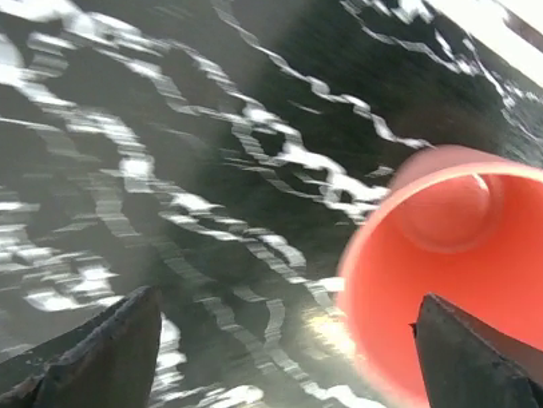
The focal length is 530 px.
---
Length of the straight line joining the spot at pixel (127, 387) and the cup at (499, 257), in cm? around 19.7 cm
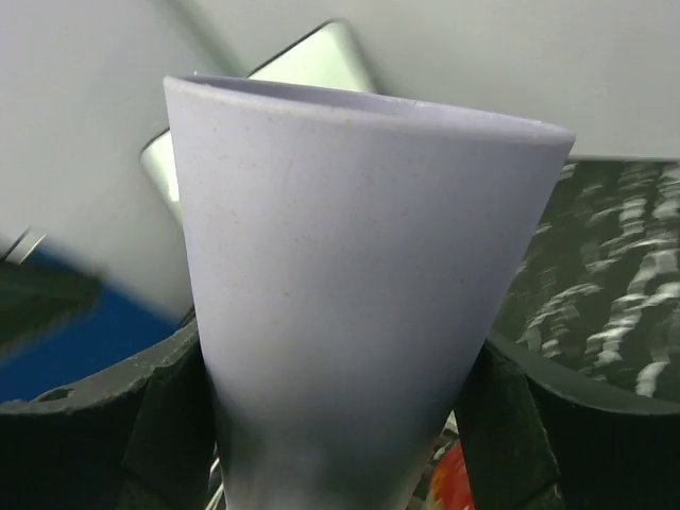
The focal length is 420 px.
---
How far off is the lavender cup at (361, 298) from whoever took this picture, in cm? around 6.8 cm
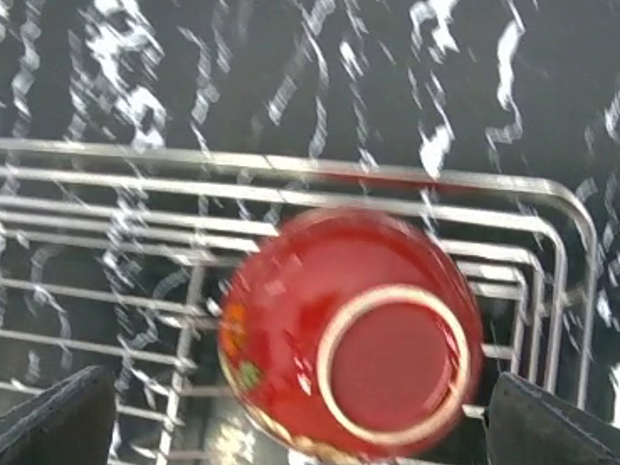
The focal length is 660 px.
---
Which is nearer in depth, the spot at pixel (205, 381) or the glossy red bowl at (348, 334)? the glossy red bowl at (348, 334)
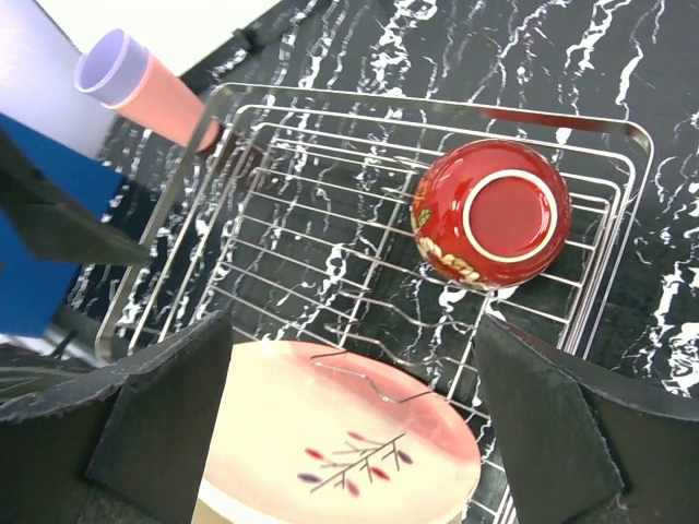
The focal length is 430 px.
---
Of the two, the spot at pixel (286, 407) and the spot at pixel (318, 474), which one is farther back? the spot at pixel (286, 407)
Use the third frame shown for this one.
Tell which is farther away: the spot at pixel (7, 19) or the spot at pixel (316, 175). the spot at pixel (7, 19)
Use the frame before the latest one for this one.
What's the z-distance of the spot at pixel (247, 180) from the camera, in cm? around 40.1 cm
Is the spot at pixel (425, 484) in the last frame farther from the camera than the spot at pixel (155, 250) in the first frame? no
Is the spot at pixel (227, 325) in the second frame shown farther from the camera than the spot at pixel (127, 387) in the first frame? no
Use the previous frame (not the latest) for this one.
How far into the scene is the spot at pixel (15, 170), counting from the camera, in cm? around 43.9 cm
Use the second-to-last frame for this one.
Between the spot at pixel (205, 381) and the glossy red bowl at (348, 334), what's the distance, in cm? around 16.1 cm
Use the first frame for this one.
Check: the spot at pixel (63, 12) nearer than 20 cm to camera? no
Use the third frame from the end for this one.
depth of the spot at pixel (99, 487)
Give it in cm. around 6.6 cm
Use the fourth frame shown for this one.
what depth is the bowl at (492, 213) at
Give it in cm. around 27.3 cm
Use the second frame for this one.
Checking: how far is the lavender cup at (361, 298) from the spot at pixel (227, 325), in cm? around 2.9 cm
